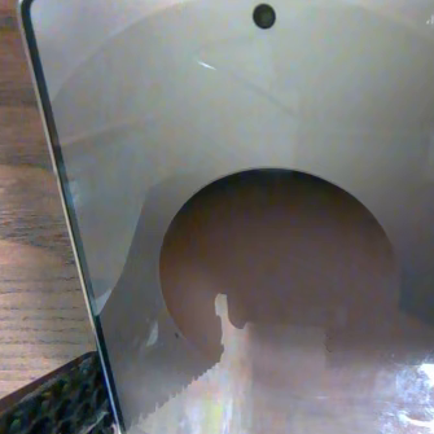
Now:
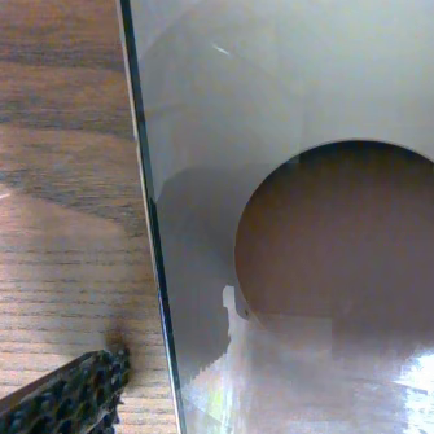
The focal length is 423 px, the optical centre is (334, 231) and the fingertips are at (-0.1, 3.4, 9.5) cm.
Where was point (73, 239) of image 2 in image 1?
[12, 268]
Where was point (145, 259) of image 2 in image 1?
[79, 285]
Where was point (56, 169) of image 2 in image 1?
out of view
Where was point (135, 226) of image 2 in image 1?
[70, 254]
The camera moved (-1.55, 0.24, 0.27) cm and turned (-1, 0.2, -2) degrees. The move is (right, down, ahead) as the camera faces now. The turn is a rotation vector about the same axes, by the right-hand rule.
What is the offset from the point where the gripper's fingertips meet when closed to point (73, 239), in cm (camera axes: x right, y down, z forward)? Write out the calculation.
In image 1: (12, 268)
Lens distortion: small
With the camera's turn undone = (12, 268) rotated by (1, -0.2, 2) degrees = (9, 249)
Shift in x = 9 − 73 = -64 px
Pixels from centre = 9 − 334 = -325 px
Depth = (focal length × move right − pixels from centre × move ahead) ÷ shift = (423 × (-1.55) − (-325) × 0.27) ÷ (-64) = (-655.65 − (-87.75)) ÷ (-64) = -567.9 ÷ (-64) = 8.9 cm
Right of the camera = (x − centre x) × depth ÷ focal length = (73 − 334) × 8.9 ÷ 423 = -5.5 cm
Down from the camera = (y − centre y) × depth ÷ focal length = (239 − 231) × 8.9 ÷ 423 = 0.2 cm
Offset = (right, down, depth) − fingertips = (-5.5, 0.2, 8.9) − (-0.1, 3.4, 9.5) = (-5.4, -3.2, -0.6) cm
Would closing now pinch that exact spot? no
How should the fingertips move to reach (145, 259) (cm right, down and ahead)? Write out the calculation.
In image 1: (79, 285)
Lens distortion: small
With the camera's turn undone = (79, 285) rotated by (1, -0.2, 2) degrees = (76, 269)
Shift in x = 76 − 145 = -69 px
Pixels from centre = 76 − 334 = -258 px
Depth = (focal length × move right − pixels from centre × move ahead) ÷ shift = (423 × (-1.55) − (-258) × 0.27) ÷ (-69) = (-655.65 − (-69.66)) ÷ (-69) = -585.99 ÷ (-69) = 8.5 cm
Right of the camera = (x − centre x) × depth ÷ focal length = (145 − 334) × 8.5 ÷ 423 = -3.8 cm
Down from the camera = (y − centre y) × depth ÷ focal length = (259 − 231) × 8.5 ÷ 423 = 0.6 cm
Offset = (right, down, depth) − fingertips = (-3.8, 0.6, 8.5) − (-0.1, 3.4, 9.5) = (-3.7, -2.8, -1.0) cm
Would closing now pinch that exact spot? no
